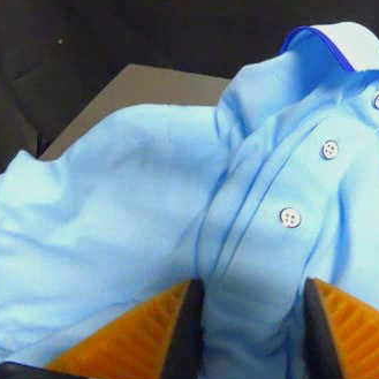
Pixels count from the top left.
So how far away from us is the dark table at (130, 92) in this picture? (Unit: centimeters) Around 27.5 centimeters.
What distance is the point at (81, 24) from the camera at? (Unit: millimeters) About 775 millimeters.
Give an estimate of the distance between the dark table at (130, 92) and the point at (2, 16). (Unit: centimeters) It comes to 69.0 centimeters.
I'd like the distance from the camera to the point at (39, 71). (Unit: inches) 34.1 inches from the camera.
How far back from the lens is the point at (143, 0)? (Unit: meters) Depth: 0.674 meters.
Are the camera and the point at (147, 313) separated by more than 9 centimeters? Yes
